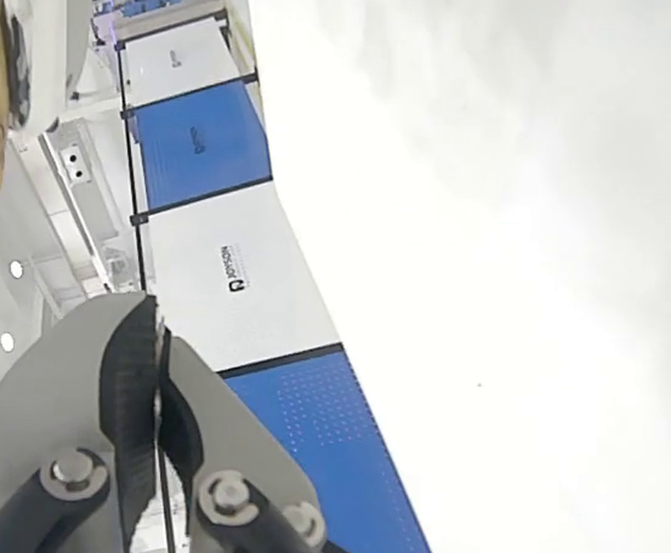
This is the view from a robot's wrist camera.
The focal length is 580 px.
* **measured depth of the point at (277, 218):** 341cm
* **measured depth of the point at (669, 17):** 14cm
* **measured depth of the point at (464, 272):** 28cm
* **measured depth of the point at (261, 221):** 339cm
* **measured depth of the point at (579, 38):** 17cm
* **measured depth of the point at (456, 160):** 26cm
